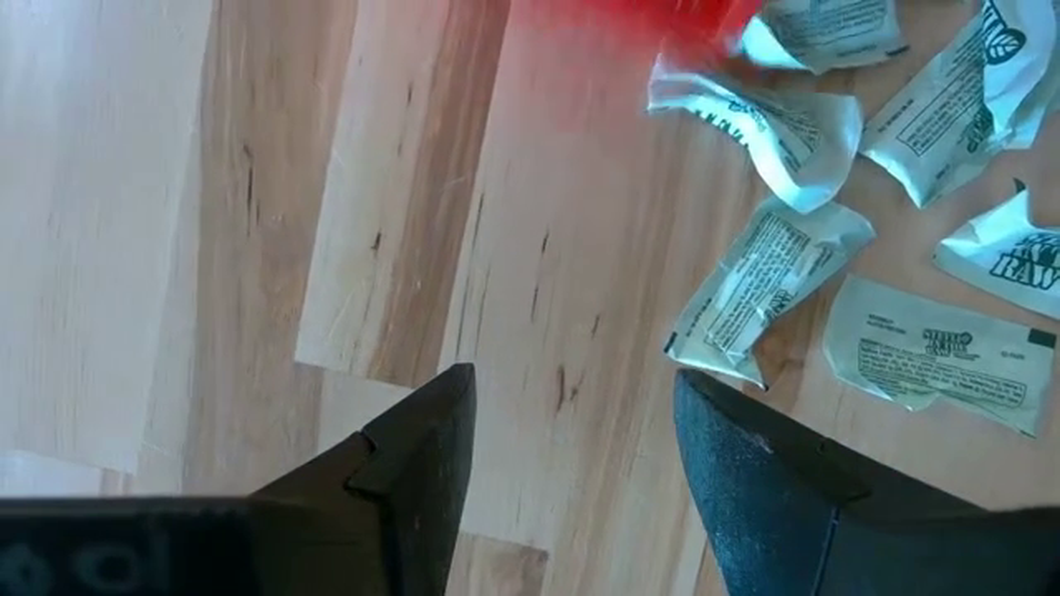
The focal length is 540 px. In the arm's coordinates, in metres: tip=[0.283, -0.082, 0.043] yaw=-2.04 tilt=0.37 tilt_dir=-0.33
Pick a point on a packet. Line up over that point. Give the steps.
Packet: at (918, 350)
Spot straight below the gripper: (578, 371)
Gap right in the image ≈ 0.095 m
Gap up in the image ≈ 0.007 m
Image right, in the arm's axes = (cos(yaw), sin(yaw)) = (cos(-2.04), sin(-2.04)) = (-0.452, -0.892)
Image up, in the arm's axes = (-sin(yaw), cos(yaw)) = (0.892, -0.452)
Move = gap right × image right + gap up × image up = 0.095 × (-0.452, -0.892) + 0.007 × (0.892, -0.452) = (-0.037, -0.088) m
Target = tip + move = (0.283, -0.082) + (-0.037, -0.088) = (0.246, -0.170) m
Distance to move = √((-0.037)² + (-0.088)²) = 0.095 m
Already lined up (within 0.02 m)? 0.095 ≥ 0.02, so no
